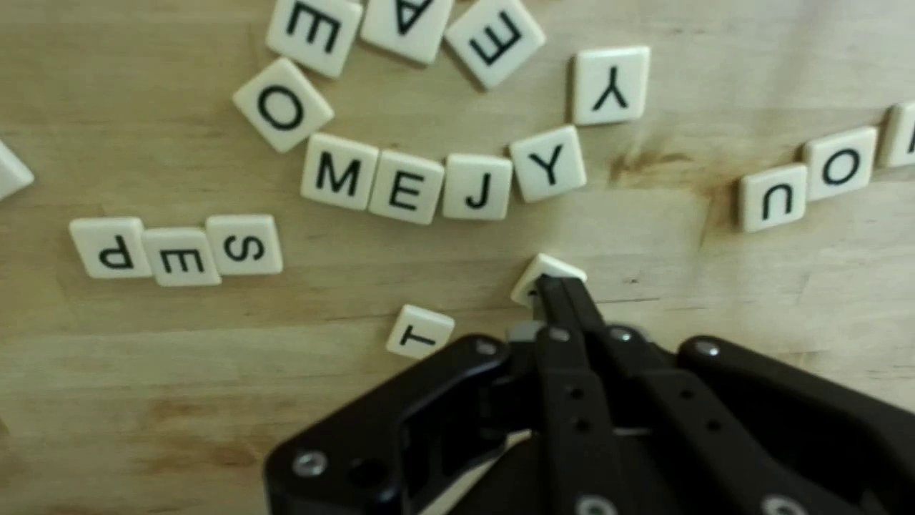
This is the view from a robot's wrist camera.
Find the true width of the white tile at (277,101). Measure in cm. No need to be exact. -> Approx. 2 cm
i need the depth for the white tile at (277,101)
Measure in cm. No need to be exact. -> Approx. 13 cm
